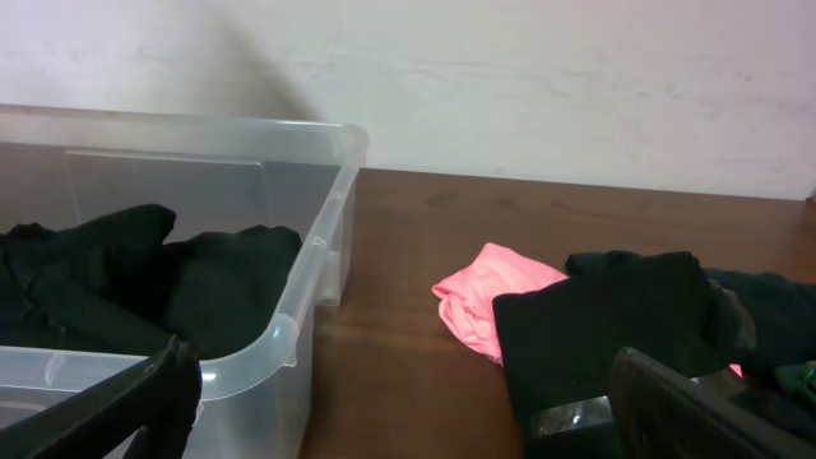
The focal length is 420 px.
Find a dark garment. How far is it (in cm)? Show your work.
Location: (641, 305)
Edge pixels: (504, 361), (720, 304)
Span in the image = sqrt((720 - 504)^2 + (361 - 304)^2) = 223 px
True span: about 12.8 cm
Distance = focal length * true span / span in the image = 420 * 12.8 / 223 = 24.1 cm
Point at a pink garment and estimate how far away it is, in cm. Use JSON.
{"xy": [502, 273], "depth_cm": 34.9}
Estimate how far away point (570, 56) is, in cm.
53.5
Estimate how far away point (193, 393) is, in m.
0.095
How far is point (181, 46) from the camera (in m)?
0.549
